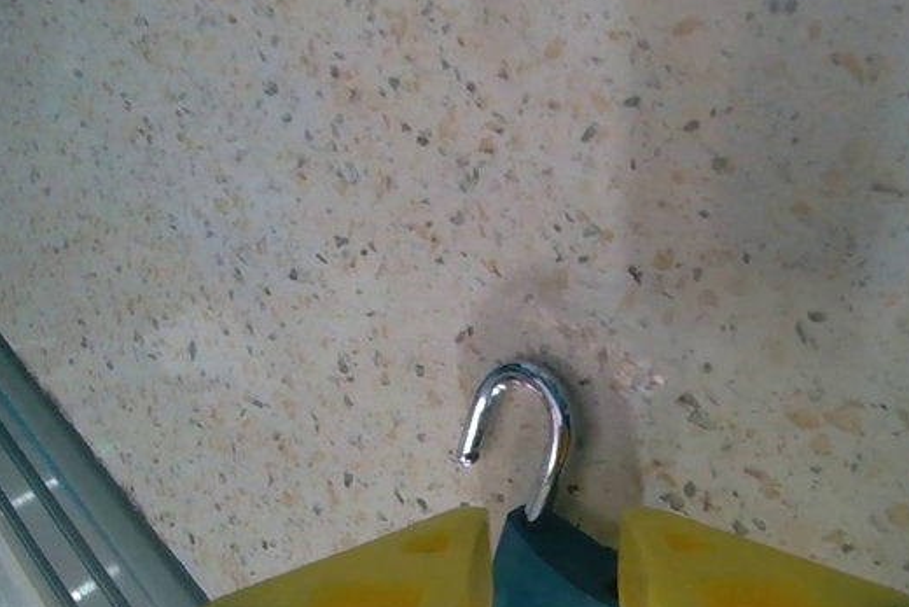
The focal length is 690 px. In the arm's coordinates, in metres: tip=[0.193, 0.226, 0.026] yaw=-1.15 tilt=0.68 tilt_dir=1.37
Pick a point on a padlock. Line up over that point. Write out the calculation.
Padlock: pixel (549, 586)
Spot straight below the gripper: (617, 497)
Gap right in the image: about -0.007 m
Gap up in the image: about -0.012 m
Image right, in the arm's axes = (cos(yaw), sin(yaw)) = (cos(-1.15), sin(-1.15)) = (0.408, -0.913)
Image up, in the arm's axes = (-sin(yaw), cos(yaw)) = (0.913, 0.408)
Move = gap right * image right + gap up * image up = -0.007 * (0.408, -0.913) + (-0.012) * (0.913, 0.408) = (-0.014, 0.001) m
Target = tip + move = (0.193, 0.226) + (-0.014, 0.001) = (0.179, 0.227) m
Length of the move = sqrt((-0.014)^2 + 0.001^2) = 0.014 m
Lined up before the move (within 0.02 m)? 0.014 < 0.02, so yes
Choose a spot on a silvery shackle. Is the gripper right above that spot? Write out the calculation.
Silvery shackle: pixel (542, 394)
Spot straight below the gripper: (617, 497)
Gap right in the image: about -0.011 m
Gap up in the image: about 0.016 m
Image right, in the arm's axes = (cos(yaw), sin(yaw)) = (cos(-1.15), sin(-1.15)) = (0.408, -0.913)
Image up, in the arm's axes = (-sin(yaw), cos(yaw)) = (0.913, 0.408)
Move = gap right * image right + gap up * image up = -0.011 * (0.408, -0.913) + 0.016 * (0.913, 0.408) = (0.010, 0.017) m
Target = tip + move = (0.193, 0.226) + (0.010, 0.017) = (0.203, 0.243) m
Length of the move = sqrt(0.010^2 + 0.017^2) = 0.01972 m
Lined up (within 0.02 m)? 0.01972 < 0.02, so yes
